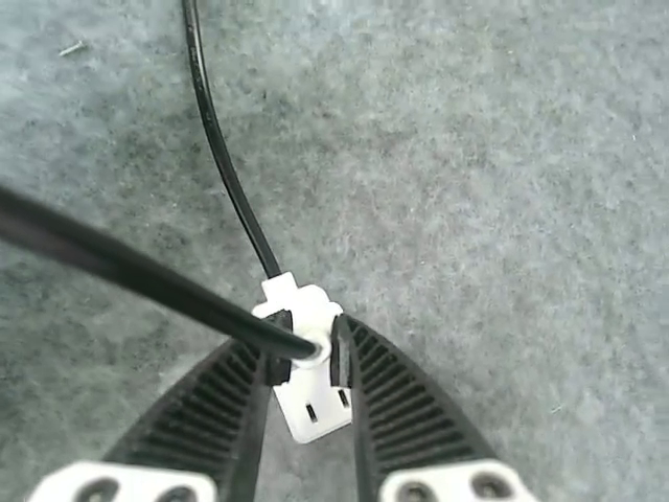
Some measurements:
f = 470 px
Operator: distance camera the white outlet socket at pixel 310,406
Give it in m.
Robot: 0.163 m
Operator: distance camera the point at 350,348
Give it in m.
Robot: 0.120 m
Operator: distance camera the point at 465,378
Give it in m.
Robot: 0.194 m
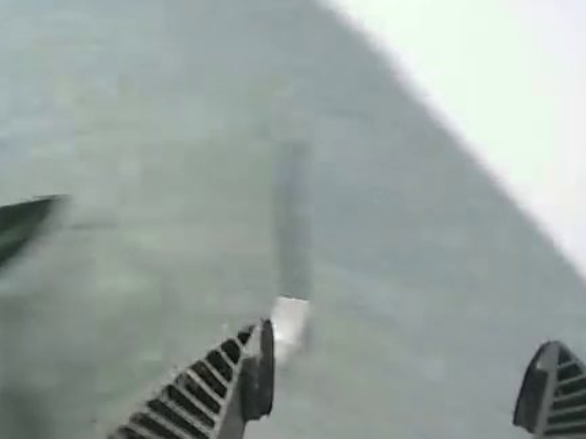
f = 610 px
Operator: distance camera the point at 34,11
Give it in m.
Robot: 0.454 m
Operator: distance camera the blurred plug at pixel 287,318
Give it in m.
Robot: 0.391 m
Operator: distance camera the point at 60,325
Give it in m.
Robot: 0.354 m
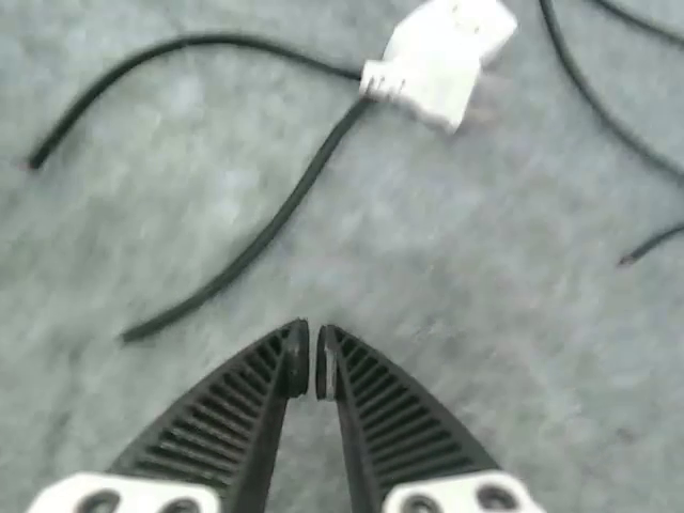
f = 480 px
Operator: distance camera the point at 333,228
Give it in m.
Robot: 0.162 m
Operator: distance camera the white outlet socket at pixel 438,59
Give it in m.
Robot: 0.184 m
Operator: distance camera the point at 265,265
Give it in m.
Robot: 0.150 m
